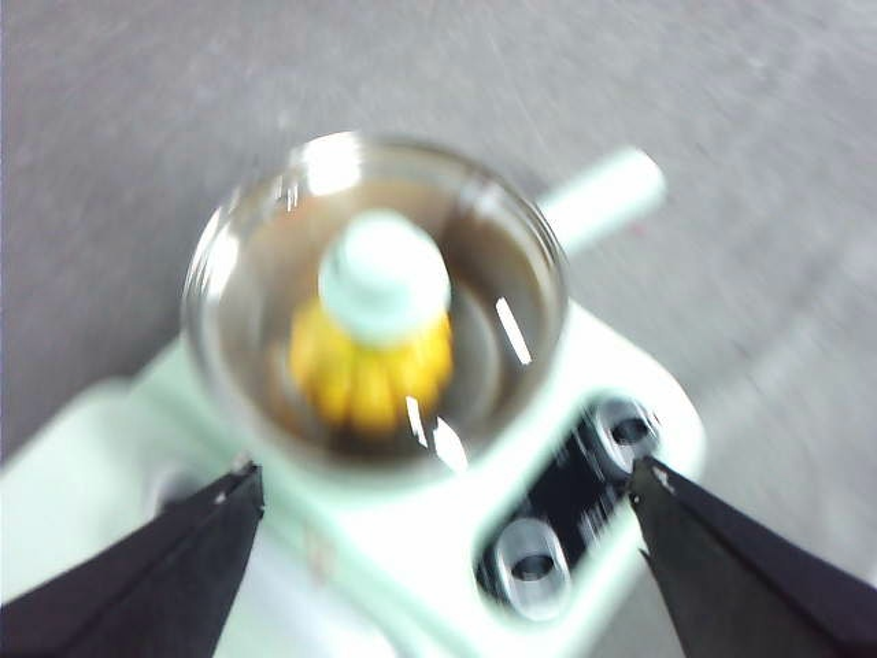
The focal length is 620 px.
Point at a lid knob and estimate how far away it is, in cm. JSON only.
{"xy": [385, 274], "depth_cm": 21.7}
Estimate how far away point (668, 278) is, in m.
0.428
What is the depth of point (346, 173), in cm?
27.4
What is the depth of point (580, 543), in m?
0.308
